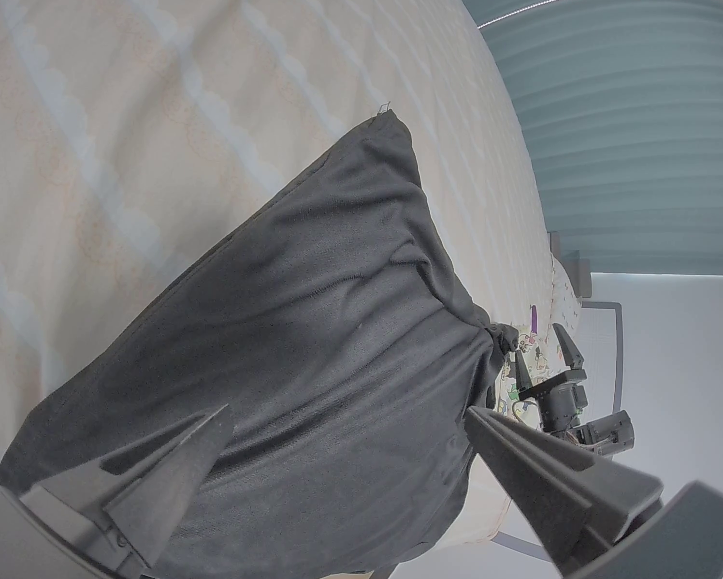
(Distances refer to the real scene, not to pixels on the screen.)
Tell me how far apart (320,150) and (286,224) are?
0.212ft

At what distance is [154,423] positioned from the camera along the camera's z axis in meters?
0.090

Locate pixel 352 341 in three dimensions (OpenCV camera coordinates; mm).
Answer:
(-7, 38, 181)

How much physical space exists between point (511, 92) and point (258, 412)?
64.29 inches

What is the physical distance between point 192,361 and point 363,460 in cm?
17.0

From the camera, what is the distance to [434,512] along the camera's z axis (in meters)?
0.318

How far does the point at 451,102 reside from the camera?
0.327 meters

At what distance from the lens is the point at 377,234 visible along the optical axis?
0.191m

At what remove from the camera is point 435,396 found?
0.280 meters

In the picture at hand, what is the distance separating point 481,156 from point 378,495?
0.532 metres

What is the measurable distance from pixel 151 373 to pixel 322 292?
0.108 meters

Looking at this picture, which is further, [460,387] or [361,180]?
[460,387]

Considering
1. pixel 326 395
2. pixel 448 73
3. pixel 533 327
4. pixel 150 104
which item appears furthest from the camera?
pixel 533 327

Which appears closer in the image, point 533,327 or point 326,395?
point 326,395

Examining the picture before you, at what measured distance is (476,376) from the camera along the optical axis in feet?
1.227

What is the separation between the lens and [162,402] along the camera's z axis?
9.5cm

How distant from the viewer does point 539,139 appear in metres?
1.094

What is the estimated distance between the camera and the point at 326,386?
0.541ft

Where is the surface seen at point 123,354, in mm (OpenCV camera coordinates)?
(-106, 29, 83)

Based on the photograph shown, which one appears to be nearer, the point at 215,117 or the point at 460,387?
the point at 215,117

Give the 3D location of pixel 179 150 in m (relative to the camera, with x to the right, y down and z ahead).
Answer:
(-0.092, -0.072, 0.099)

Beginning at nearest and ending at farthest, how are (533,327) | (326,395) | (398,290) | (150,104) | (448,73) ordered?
1. (150,104)
2. (326,395)
3. (398,290)
4. (448,73)
5. (533,327)

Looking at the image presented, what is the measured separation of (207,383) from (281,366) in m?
0.044
